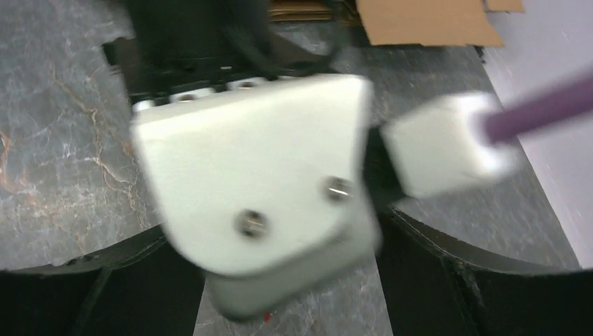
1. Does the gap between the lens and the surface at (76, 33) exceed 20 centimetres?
Yes
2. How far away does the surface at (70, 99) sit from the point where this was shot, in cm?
Depth: 27.2 centimetres.
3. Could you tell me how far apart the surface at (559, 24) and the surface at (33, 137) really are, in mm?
Looks like 671 millimetres.
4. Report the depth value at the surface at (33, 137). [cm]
25.2 centimetres or so.
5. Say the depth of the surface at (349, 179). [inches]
Close to 2.7 inches.
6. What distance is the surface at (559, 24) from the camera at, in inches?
The surface at (559, 24) sits about 17.6 inches away.
